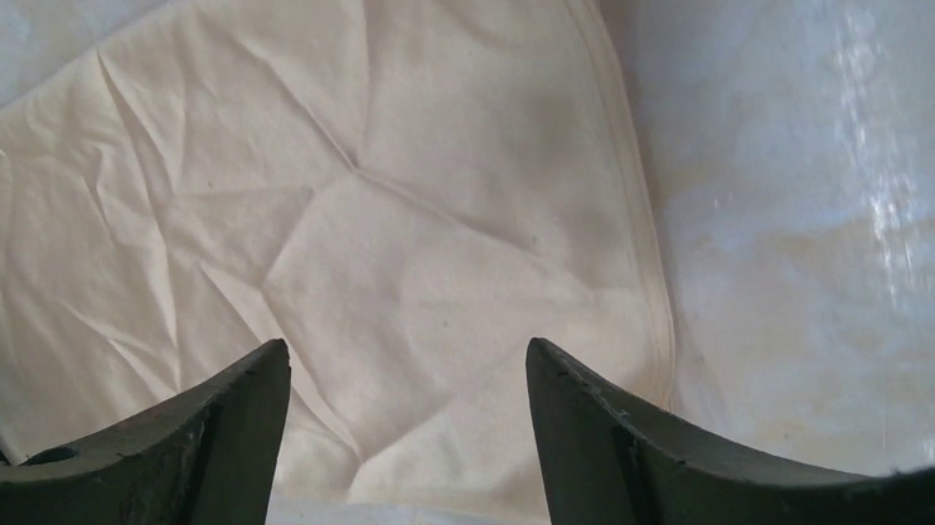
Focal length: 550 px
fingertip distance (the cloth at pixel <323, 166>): 9.1 cm
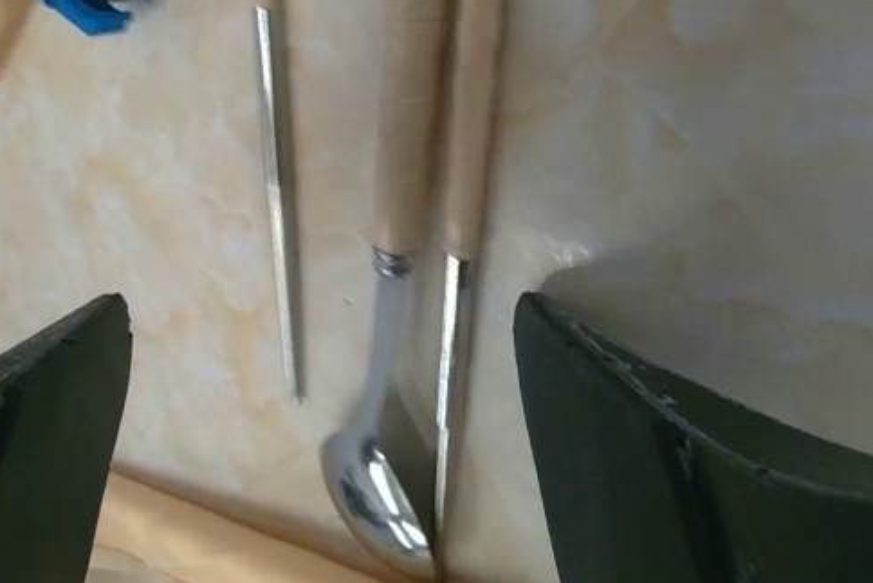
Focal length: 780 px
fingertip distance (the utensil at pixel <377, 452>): 6.4 cm
